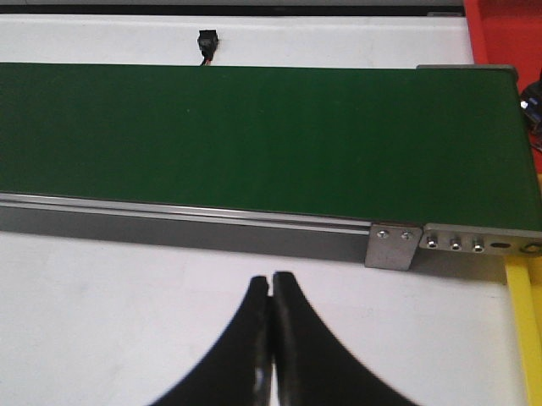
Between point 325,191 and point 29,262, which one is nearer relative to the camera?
point 325,191

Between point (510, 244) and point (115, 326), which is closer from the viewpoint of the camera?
point (510, 244)

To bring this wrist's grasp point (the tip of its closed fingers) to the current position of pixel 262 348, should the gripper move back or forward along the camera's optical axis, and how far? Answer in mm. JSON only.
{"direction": "back", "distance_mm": 38}

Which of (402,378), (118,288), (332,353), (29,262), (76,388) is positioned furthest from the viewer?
(29,262)

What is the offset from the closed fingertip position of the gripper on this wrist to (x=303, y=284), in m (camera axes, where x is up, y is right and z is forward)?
(-0.041, 0.025, 0.218)

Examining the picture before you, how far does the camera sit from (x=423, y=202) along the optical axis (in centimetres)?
28.3

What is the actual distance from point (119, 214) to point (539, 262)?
0.322 m

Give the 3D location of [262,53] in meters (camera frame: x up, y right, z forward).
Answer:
(0.164, -0.006, 0.490)

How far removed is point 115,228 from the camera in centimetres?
38.0

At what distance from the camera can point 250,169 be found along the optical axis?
0.314 m

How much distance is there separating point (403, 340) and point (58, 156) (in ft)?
1.001

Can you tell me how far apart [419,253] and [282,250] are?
0.361 ft

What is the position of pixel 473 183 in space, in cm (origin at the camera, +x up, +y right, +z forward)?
(0.7, 14.0, 28.6)

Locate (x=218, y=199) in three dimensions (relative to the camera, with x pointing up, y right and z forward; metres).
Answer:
(-0.004, -0.036, 0.302)

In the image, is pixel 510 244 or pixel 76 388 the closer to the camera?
pixel 510 244

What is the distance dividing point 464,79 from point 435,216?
133mm

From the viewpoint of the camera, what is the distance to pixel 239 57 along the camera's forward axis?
0.491m

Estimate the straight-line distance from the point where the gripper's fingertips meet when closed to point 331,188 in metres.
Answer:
0.189

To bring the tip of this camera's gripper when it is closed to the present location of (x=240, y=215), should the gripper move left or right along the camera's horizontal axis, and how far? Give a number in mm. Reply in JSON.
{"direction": "left", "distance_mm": 23}

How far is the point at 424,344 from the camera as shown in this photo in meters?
0.300

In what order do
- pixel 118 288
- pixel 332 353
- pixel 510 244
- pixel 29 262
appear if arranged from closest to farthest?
pixel 332 353
pixel 510 244
pixel 118 288
pixel 29 262

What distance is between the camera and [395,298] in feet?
1.049

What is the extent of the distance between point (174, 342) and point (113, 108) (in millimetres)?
204

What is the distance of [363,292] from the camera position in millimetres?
325

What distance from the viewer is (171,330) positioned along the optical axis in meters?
0.326

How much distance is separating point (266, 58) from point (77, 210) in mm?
274

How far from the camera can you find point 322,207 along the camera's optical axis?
0.949 feet
